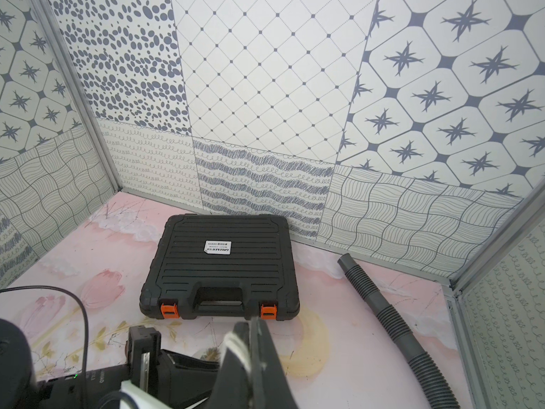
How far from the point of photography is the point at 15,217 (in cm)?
59.9

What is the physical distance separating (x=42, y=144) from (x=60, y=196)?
0.166 meters

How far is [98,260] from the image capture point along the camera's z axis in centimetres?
65.3

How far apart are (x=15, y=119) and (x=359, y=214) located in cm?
95.9

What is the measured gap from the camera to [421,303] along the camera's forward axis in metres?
0.653

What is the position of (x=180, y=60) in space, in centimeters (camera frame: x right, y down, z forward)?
(-22.9, -33.1, 55.8)

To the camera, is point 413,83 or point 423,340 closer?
point 413,83

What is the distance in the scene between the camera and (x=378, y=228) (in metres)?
0.697

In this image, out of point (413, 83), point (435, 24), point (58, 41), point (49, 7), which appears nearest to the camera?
point (435, 24)

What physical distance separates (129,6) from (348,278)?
0.832 meters

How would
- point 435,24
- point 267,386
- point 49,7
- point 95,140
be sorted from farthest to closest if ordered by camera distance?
1. point 95,140
2. point 49,7
3. point 435,24
4. point 267,386

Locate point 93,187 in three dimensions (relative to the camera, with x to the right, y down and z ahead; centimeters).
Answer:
(-67.9, -6.1, 82.5)

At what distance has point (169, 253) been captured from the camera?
0.601m

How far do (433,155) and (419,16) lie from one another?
254mm

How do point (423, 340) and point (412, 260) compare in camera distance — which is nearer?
point (423, 340)

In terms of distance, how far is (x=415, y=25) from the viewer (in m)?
0.426

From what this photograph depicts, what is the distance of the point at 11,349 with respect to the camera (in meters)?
0.112

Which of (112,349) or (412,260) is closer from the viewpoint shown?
(112,349)

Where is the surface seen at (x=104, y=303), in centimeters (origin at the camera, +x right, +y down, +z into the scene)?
(-43.0, 23.7, 56.8)

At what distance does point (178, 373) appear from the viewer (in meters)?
0.185

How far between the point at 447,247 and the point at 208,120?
0.709 m

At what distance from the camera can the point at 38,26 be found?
563mm

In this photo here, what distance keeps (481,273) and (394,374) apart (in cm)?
35.0
